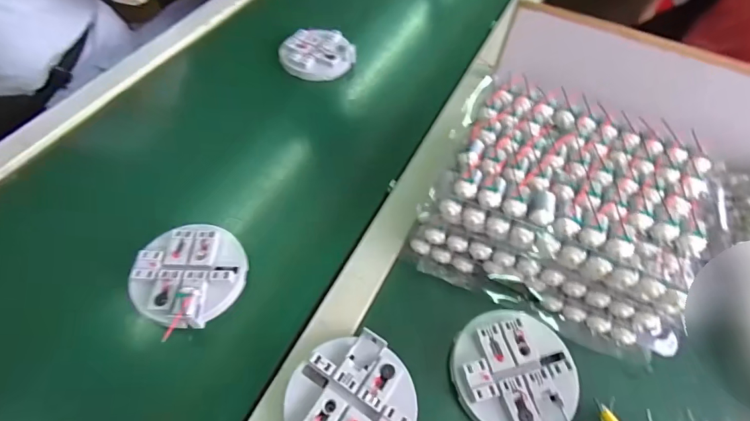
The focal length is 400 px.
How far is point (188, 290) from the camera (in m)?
0.373
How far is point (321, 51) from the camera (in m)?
0.591
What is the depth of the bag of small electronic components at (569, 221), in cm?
40.3
